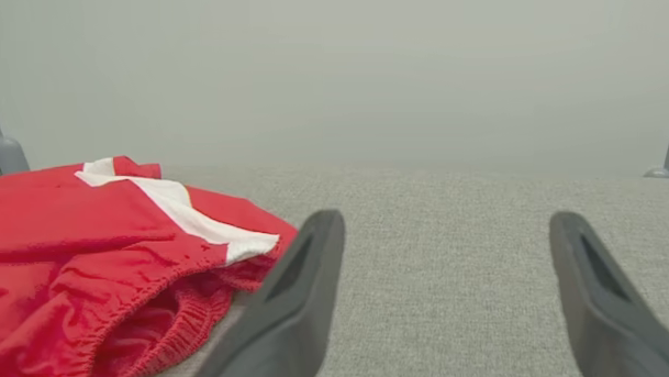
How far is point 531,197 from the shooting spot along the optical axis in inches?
14.81

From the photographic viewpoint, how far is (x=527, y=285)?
0.283m

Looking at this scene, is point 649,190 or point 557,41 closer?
point 649,190

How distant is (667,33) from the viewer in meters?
0.578

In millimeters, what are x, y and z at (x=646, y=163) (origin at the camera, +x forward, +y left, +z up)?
(655, -419, 34)

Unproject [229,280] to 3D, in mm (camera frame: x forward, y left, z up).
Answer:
(294, 52, -48)

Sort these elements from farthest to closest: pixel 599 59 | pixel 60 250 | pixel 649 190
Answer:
1. pixel 599 59
2. pixel 649 190
3. pixel 60 250

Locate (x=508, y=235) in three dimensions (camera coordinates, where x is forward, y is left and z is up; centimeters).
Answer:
(33.1, -11.1, -3.1)

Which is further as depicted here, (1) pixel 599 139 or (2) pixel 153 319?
(1) pixel 599 139

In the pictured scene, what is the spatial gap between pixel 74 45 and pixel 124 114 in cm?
10.8

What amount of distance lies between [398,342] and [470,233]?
0.351ft

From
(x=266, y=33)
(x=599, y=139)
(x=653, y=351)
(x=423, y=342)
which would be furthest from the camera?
(x=266, y=33)

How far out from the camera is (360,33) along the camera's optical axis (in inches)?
27.17

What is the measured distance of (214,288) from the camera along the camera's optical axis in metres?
0.294

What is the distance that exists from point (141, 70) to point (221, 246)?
58.1 centimetres

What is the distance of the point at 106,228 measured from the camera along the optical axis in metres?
0.324

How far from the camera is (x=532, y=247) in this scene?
31.3 cm

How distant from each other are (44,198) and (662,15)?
2.073 ft

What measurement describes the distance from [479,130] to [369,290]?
0.462m

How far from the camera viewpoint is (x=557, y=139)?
2.226ft

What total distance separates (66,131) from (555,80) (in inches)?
27.93

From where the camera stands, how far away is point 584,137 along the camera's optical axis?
66.6 cm

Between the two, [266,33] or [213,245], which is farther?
[266,33]
